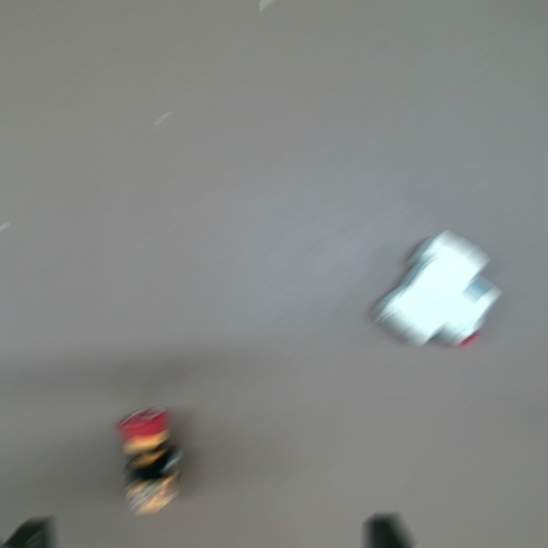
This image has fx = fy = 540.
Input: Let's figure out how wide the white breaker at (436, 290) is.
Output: 67 mm.
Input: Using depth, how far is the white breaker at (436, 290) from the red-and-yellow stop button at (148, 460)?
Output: 269 mm.
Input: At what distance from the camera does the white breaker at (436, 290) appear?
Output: 419 mm.
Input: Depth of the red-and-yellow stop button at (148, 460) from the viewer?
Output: 439 mm.
